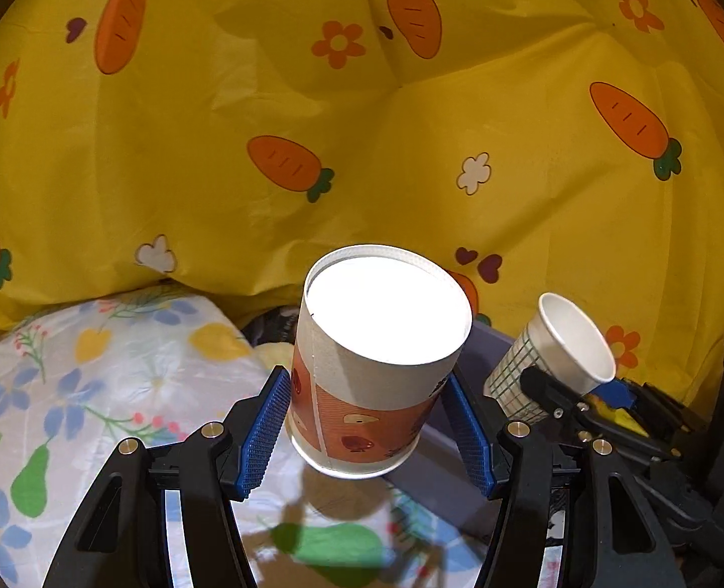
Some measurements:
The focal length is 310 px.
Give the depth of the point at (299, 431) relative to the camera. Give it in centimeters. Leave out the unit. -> 11.9
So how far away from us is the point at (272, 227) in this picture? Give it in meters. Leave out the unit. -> 0.498
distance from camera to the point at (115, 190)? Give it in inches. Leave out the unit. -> 9.6
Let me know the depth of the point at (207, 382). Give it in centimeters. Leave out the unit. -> 28.5
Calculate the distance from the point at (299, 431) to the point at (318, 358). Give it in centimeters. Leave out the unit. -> 5.3
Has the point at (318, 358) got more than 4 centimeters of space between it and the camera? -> yes
